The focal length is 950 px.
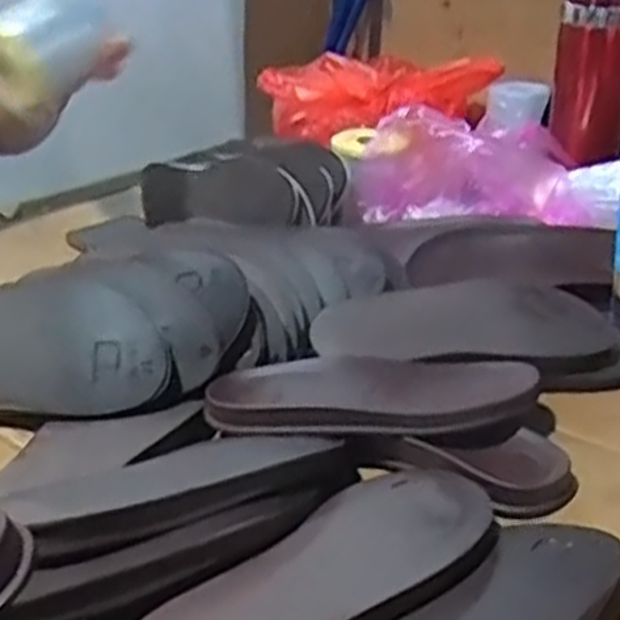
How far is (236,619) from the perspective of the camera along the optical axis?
0.411 m

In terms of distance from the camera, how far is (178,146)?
224.1 cm

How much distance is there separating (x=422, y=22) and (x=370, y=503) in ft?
2.700

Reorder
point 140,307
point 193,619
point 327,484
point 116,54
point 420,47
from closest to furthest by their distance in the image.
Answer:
point 193,619, point 327,484, point 140,307, point 116,54, point 420,47

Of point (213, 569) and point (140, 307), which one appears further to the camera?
point (140, 307)

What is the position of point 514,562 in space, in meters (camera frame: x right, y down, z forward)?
(0.100, 0.124, 0.449)

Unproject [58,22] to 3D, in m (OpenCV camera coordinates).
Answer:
(-0.189, -0.215, 0.752)

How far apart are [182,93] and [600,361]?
1.737m

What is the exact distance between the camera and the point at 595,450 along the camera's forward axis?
579 millimetres

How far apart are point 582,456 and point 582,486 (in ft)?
0.110

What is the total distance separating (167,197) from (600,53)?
0.445 meters

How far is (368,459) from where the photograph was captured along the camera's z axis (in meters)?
0.570

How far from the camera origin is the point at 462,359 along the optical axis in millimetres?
622

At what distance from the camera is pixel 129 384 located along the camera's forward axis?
0.595 metres

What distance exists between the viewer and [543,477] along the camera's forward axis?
531 millimetres

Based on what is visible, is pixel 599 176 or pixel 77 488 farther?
pixel 599 176

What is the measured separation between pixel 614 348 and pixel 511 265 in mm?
130

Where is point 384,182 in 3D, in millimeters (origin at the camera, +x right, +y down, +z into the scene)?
(71, -119, 899)

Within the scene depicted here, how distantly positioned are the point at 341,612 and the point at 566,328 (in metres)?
0.322

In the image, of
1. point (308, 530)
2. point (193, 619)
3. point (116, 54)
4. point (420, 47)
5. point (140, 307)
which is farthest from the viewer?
point (420, 47)

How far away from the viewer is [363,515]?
0.467 metres

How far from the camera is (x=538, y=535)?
47.4 cm

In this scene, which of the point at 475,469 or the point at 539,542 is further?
the point at 475,469
